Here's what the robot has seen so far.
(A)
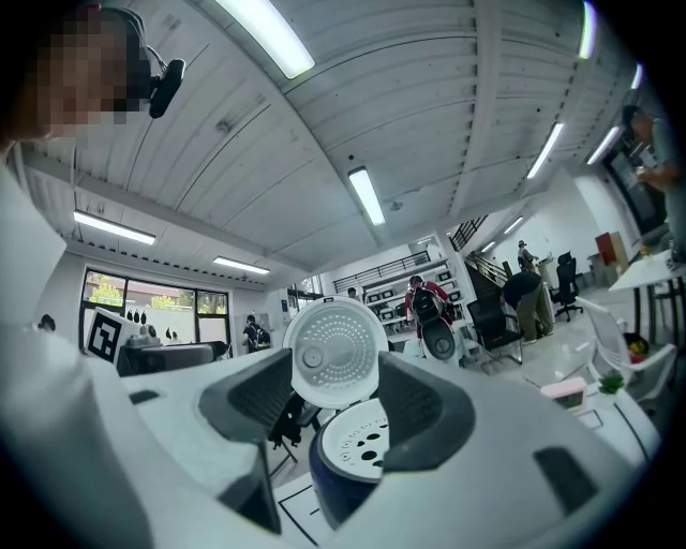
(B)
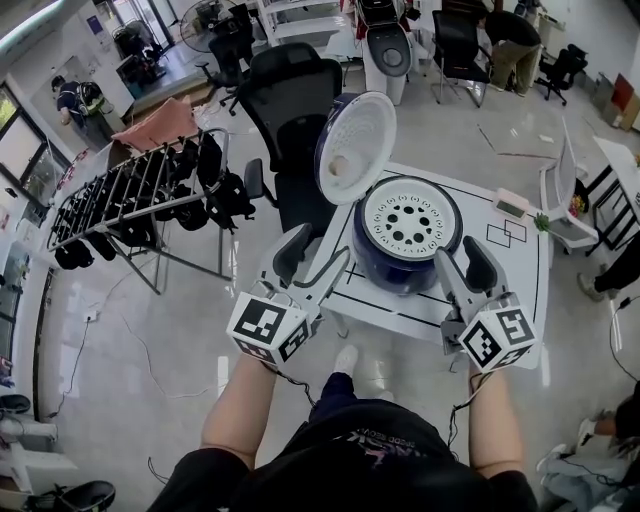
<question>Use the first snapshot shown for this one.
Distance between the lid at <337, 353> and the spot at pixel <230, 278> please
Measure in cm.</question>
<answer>462 centimeters</answer>
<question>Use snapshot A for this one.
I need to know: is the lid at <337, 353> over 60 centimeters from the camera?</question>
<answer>No</answer>
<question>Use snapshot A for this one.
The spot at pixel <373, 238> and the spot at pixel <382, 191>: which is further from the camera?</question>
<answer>The spot at pixel <373, 238></answer>
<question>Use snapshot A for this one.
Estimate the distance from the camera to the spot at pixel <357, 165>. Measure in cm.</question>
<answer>172 centimeters</answer>
